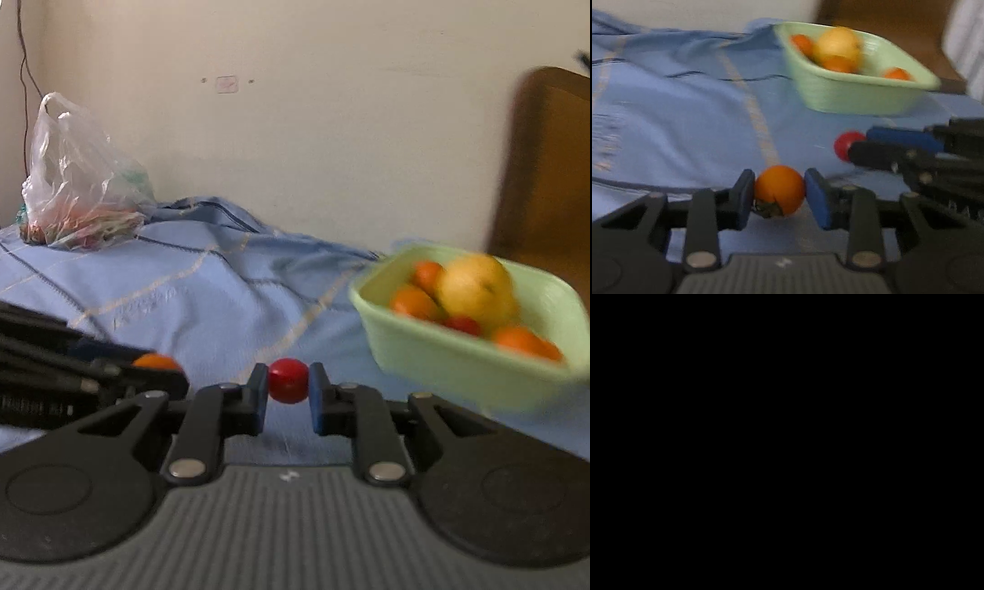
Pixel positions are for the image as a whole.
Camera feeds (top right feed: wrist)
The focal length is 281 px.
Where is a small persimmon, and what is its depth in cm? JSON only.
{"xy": [779, 189], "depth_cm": 13.5}
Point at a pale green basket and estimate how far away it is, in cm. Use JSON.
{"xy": [852, 93], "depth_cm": 27.1}
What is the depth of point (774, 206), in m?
0.134
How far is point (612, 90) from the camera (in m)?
0.231
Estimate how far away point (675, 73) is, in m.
0.286
